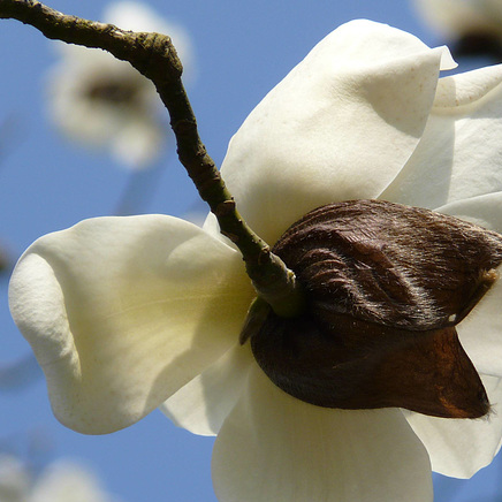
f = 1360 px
**the depth at the magnolia blossom seen at (297, 165)?**
About 265mm.

**Based on this photo, what's the distance between the glossy brown sheath seen at (382, 309) and the magnolia blossom seen at (297, 165)?**
About 35mm.

**Tell me the distance between point (471, 332) and point (272, 451).**
About 49mm.

**Could you check if the glossy brown sheath is closer to the camera than 630mm?**
Yep.

**What's the distance from my viewpoint to point (305, 194)?**
About 269mm.

**Looking at this photo, what's the depth of point (471, 332)?**
About 269mm.

**i need the depth for point (272, 451)**
About 282mm.

